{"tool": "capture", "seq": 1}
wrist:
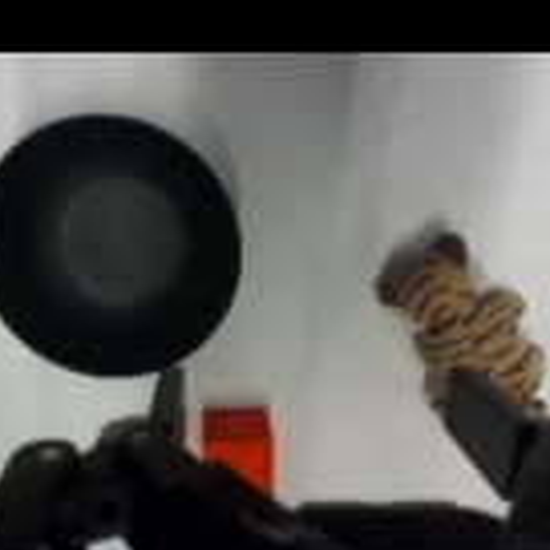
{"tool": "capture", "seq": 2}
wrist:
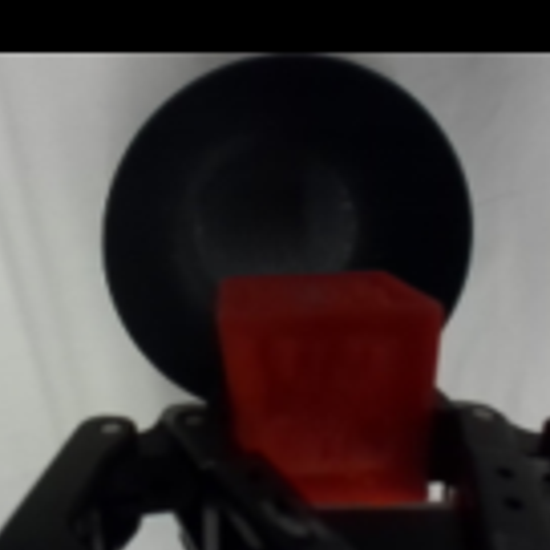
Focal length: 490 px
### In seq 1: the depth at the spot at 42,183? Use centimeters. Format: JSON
{"answer_cm": 33.1}

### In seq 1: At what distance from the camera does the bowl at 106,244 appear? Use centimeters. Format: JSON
{"answer_cm": 36.9}

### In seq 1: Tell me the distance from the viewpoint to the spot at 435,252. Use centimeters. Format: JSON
{"answer_cm": 36.1}

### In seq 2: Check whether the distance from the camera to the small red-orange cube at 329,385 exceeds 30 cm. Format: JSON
{"answer": false}

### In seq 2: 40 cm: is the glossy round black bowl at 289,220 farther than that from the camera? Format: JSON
{"answer": false}

